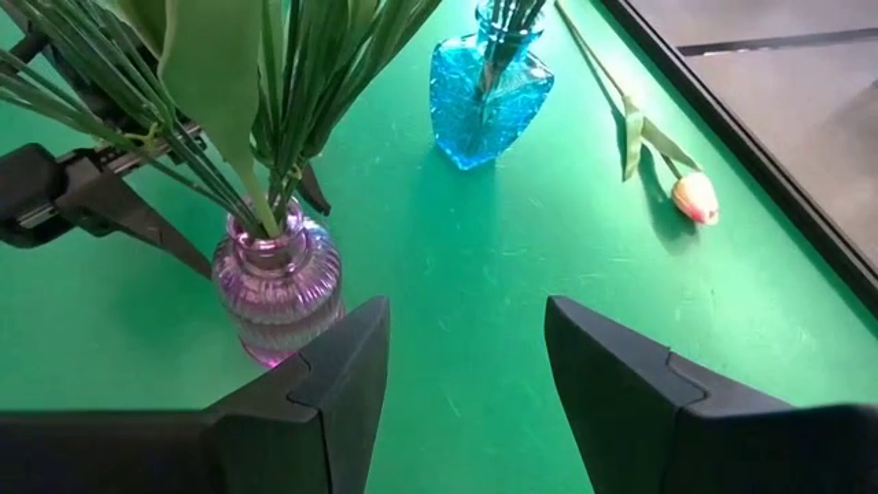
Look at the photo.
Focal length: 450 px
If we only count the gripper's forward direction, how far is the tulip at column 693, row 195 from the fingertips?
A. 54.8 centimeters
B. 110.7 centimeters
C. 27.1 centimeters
C
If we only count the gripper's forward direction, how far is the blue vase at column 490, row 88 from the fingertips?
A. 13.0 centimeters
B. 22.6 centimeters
B
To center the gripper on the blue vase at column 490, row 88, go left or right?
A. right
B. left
A
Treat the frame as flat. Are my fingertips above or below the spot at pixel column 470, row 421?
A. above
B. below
A
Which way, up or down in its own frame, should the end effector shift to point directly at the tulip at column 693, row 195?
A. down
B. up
A
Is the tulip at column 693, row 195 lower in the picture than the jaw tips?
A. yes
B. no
B
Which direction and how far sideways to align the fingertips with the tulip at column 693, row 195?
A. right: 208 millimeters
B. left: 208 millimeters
A
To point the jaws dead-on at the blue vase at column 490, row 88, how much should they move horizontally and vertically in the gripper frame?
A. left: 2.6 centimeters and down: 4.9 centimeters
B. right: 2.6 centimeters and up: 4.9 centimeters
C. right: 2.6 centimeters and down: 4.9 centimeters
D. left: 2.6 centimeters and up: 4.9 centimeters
B
